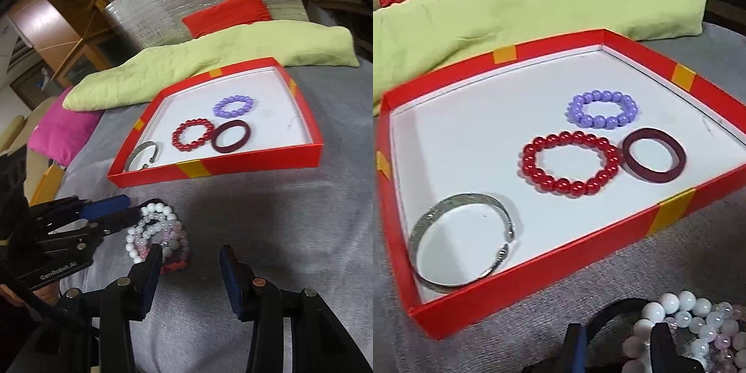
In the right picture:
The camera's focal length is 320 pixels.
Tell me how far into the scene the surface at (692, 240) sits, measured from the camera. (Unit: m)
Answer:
That's 0.17 m.
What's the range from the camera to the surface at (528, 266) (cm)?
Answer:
The camera is 13 cm from the surface at (528, 266).
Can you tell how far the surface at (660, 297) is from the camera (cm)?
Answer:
Roughly 13 cm.
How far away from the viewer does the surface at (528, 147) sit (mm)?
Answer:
The depth is 219 mm.
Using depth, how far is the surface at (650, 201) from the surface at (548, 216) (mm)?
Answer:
I get 61 mm.
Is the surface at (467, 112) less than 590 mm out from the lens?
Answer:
yes
